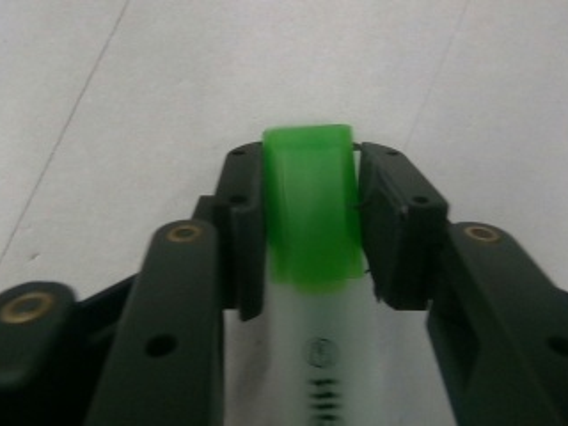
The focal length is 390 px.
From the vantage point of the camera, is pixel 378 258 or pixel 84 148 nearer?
pixel 378 258

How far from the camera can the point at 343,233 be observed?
0.300 ft

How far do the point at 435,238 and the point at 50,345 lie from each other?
0.070 m

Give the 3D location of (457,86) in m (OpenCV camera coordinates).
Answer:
(0.051, -0.037, 0.113)

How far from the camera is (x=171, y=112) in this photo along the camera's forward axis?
11.2 cm

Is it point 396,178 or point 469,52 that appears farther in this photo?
point 469,52

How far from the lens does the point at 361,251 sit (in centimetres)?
9.4

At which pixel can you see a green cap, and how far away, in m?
[309, 213], 0.091 m

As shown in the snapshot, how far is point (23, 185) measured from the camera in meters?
0.111

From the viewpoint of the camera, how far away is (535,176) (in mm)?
111

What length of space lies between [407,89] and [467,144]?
0.024m

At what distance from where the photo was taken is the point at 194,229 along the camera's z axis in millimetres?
78

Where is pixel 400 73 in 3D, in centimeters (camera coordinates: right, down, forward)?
(3.4, -4.1, 11.3)

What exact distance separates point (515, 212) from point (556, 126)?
0.029m

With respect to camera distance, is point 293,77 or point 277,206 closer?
point 277,206

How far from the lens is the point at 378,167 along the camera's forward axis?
8.9 cm

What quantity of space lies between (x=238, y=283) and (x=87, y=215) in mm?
56

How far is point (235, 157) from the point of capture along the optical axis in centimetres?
9.7
